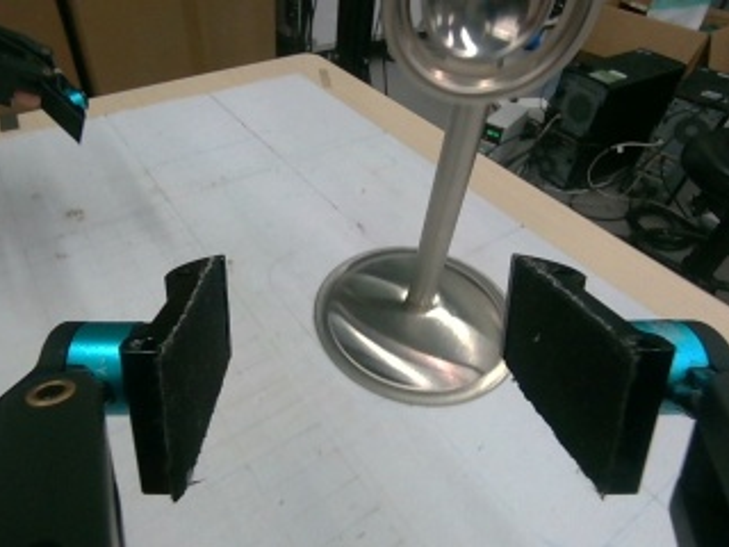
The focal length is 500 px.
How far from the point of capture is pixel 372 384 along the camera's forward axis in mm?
317

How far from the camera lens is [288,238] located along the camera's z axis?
0.417 m

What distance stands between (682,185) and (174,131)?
5.048 feet

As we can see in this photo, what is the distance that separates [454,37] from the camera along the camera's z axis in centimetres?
20.9

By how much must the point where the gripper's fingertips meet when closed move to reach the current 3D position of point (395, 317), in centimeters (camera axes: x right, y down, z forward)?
(2.3, 2.5, 24.2)

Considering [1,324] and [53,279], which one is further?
[53,279]

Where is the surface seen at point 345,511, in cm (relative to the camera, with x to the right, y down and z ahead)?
(-1.1, 12.5, 26.0)

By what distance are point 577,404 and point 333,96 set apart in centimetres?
59.8

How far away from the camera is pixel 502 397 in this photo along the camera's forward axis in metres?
0.323

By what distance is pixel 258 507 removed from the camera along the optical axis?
0.842ft

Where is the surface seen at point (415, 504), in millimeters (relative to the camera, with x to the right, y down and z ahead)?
(27, 123, 267)

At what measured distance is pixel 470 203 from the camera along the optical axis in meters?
0.477

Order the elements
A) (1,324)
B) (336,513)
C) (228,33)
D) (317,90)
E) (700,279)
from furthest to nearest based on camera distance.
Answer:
(228,33), (700,279), (317,90), (1,324), (336,513)

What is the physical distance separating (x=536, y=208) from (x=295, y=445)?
347 millimetres

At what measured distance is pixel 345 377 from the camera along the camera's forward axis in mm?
322

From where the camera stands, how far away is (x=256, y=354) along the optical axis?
0.328 meters

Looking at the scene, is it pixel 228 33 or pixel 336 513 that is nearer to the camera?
pixel 336 513

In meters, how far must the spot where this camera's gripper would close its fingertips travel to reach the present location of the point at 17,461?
0.074

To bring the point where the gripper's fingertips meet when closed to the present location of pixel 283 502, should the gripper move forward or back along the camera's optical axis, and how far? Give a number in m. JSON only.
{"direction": "forward", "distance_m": 0.147}

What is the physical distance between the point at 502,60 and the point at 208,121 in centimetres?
42.8

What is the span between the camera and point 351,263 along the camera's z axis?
1.300 ft

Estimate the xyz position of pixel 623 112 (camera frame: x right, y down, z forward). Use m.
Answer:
(0.767, -0.480, 1.553)

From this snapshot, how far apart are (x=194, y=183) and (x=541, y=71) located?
1.141ft

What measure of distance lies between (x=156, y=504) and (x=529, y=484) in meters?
0.203

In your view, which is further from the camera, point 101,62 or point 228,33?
point 228,33

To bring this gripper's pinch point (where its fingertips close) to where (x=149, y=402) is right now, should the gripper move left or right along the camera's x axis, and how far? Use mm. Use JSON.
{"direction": "left", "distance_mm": 27}

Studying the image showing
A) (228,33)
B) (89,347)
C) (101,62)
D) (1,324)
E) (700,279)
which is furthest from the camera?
(228,33)
